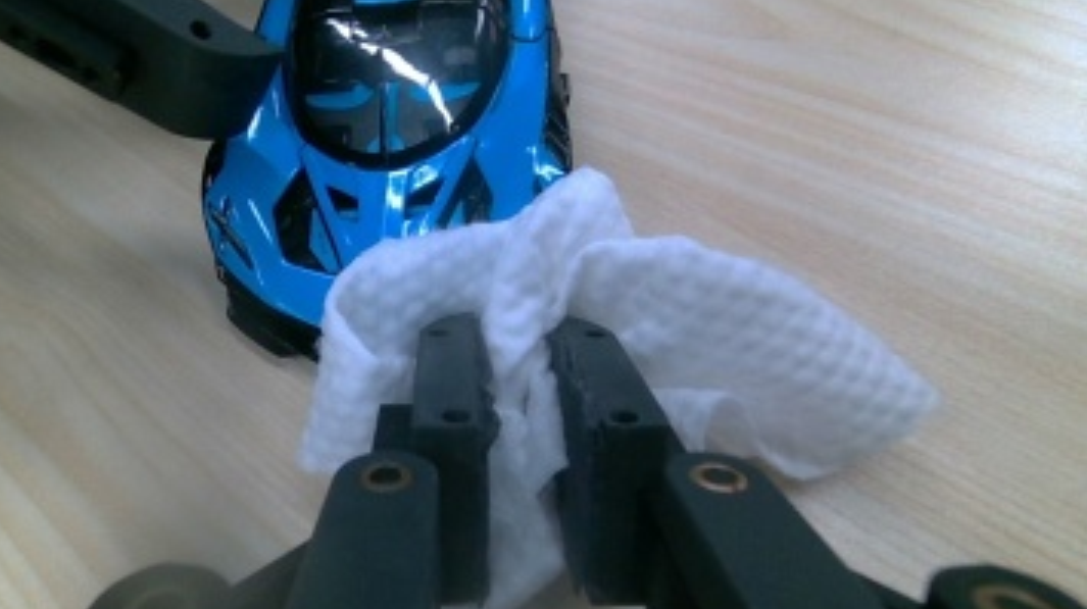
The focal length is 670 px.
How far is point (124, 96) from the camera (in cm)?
10.5
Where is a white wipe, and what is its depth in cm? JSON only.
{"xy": [779, 384], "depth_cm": 8.9}
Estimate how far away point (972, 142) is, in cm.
13.5
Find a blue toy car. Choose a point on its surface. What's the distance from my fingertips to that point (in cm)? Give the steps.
Where the fingertips would meet: at (504, 368), depth ≈ 11.2 cm
Blue toy car: at (405, 139), depth ≈ 12.1 cm
Ahead = object depth − fingertip depth = 12.1 − 11.2 = 0.9 cm
Right of the fingertips ≈ -1.7 cm
Down from the fingertips ≈ -4.1 cm
Straight-line distance = √(ahead² + right² + down²) = √(0.9² + (-1.7)² + (-4.1)²) = 4.5 cm
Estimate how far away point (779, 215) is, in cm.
13.1
